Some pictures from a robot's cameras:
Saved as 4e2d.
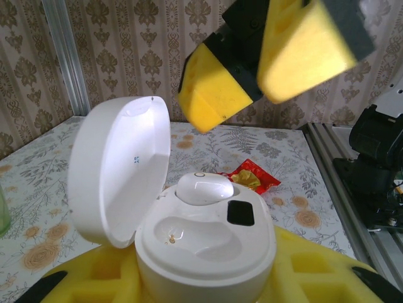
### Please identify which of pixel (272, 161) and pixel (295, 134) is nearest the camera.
pixel (272, 161)

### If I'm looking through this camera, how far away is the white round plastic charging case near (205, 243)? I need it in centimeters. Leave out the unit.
6.6

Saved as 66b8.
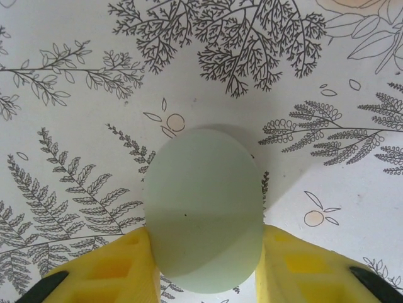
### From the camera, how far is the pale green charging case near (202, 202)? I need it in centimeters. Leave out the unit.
8.3

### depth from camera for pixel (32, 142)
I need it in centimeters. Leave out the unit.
10.3

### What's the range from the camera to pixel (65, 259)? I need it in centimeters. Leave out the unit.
11.6

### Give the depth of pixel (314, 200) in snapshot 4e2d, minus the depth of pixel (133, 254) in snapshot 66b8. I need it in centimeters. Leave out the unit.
36.5

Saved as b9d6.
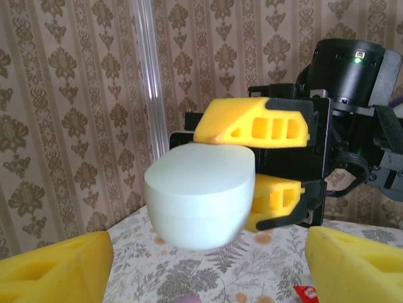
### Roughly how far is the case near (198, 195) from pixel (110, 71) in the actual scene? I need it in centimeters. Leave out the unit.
69.5

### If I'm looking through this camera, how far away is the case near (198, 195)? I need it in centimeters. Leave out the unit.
7.7

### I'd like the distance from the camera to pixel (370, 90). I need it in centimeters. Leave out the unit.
21.0

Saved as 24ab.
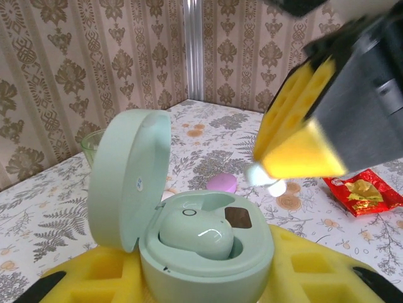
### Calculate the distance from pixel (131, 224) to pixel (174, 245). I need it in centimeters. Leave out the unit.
1.2

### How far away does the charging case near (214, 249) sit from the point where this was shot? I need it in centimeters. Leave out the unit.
6.3

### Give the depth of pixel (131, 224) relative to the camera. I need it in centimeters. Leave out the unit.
6.5

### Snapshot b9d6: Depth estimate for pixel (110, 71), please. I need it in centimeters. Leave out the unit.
67.9

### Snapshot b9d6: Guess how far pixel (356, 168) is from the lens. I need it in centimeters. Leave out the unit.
22.4

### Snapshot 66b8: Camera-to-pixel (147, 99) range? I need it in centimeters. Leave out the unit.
9.9

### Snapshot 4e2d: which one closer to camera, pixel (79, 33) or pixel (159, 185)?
pixel (159, 185)

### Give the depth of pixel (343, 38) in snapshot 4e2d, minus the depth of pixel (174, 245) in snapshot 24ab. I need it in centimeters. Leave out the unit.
2.9

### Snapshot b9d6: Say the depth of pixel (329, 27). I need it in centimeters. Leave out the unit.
57.3

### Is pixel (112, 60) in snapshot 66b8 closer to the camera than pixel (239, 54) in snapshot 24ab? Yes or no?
yes

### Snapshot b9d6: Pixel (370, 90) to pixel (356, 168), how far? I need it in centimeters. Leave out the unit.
7.0

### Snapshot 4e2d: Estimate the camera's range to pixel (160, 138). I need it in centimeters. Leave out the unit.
9.5

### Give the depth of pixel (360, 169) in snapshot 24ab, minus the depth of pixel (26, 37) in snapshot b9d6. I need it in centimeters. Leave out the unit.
-37.2

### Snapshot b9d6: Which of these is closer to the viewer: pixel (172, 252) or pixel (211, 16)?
pixel (172, 252)

